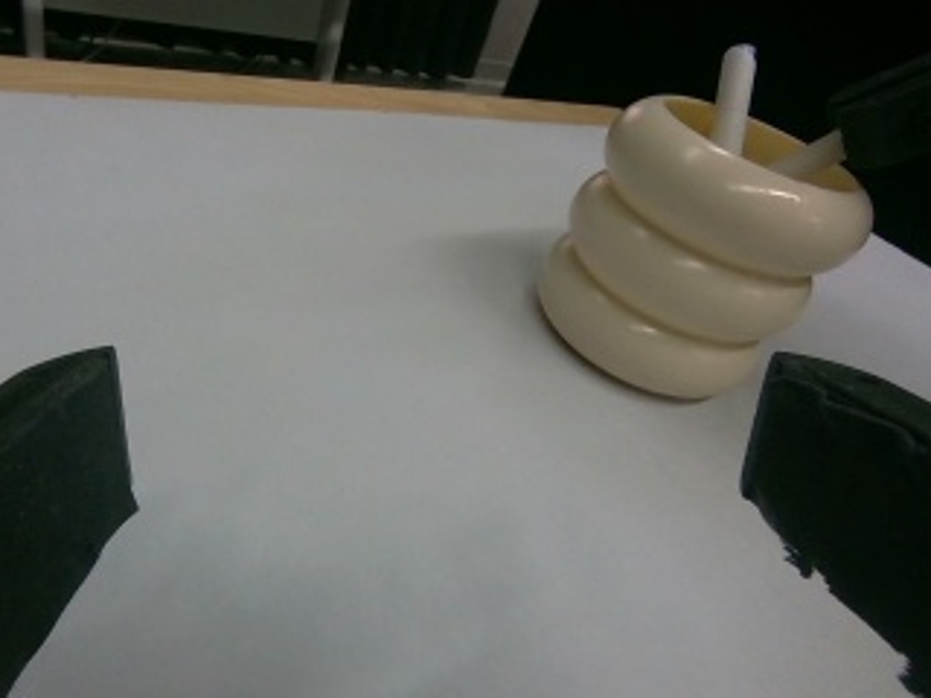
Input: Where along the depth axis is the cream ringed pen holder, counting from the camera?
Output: About 8.9 inches
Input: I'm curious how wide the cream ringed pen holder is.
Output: About 3.8 inches
